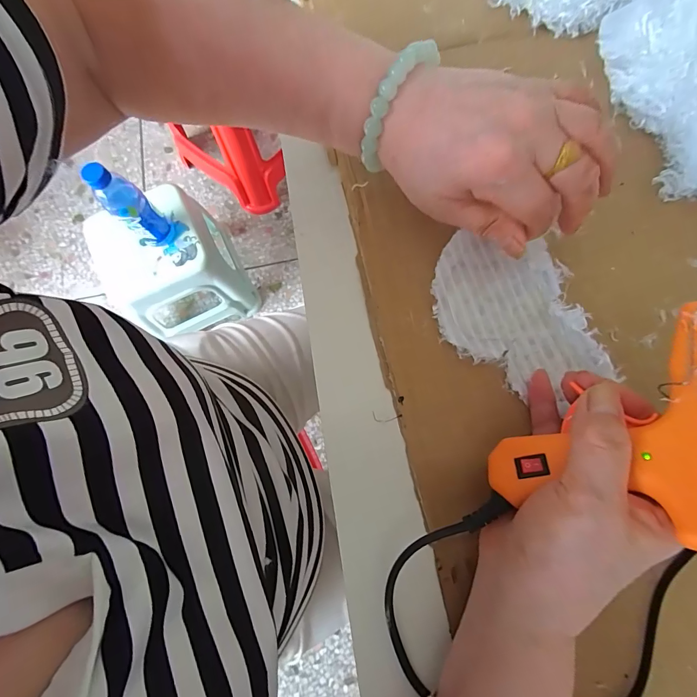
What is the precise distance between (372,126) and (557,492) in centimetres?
20.7

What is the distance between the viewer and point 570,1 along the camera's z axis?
0.933 feet

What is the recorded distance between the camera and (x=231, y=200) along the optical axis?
3.863 feet

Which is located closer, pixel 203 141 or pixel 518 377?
pixel 518 377

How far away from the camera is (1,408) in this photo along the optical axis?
0.141m

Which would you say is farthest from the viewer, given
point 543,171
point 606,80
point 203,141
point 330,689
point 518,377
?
point 203,141

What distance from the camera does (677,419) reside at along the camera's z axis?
162 mm

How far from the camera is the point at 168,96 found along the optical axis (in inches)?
8.51

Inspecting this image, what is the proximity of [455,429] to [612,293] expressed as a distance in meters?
0.140

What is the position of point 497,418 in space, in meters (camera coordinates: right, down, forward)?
(0.093, 0.044, 0.234)

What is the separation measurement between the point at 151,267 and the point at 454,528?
853 millimetres

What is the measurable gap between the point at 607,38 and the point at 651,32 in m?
0.025

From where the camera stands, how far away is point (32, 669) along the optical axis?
0.130m

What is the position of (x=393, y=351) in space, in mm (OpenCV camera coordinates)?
(30, 2, 252)

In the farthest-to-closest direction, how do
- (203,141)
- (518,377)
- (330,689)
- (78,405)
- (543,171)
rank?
(203,141), (330,689), (518,377), (543,171), (78,405)

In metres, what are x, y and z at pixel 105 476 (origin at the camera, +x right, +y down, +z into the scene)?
(-0.106, 0.056, 0.165)

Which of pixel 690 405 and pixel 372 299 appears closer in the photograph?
pixel 690 405

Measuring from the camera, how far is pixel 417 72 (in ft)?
0.690

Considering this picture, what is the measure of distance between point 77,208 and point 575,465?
1.524 meters

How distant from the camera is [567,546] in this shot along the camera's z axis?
0.153 metres

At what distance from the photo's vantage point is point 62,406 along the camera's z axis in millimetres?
154

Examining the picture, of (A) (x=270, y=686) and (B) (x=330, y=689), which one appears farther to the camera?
(B) (x=330, y=689)

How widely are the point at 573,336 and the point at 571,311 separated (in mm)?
16
